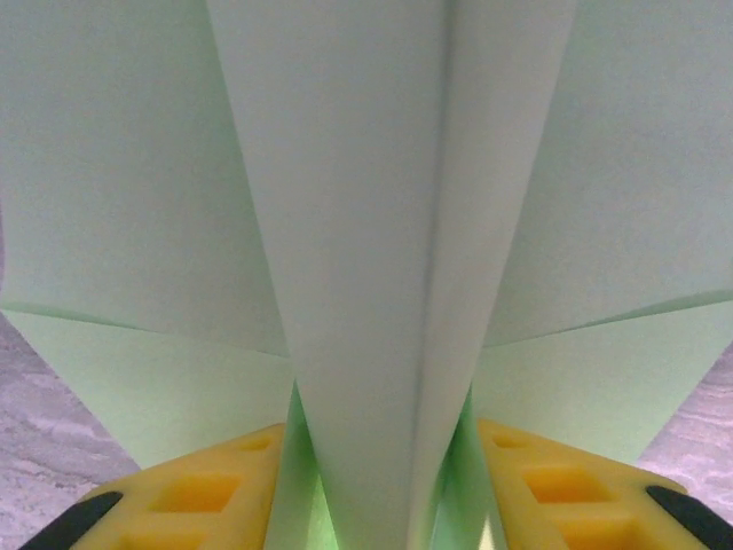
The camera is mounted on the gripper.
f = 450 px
the depth at pixel (414, 265) in cm? Number only.
Answer:
7.3
Quick one: depth of pixel (561, 94) in cm? Number only.
Answer:
7.5
How far off is pixel (588, 87) from whoever took this picture in cm? Number only.
Answer:
7.4
i need the depth for pixel (438, 488)
[cm] Number only.
Answer:
8.7
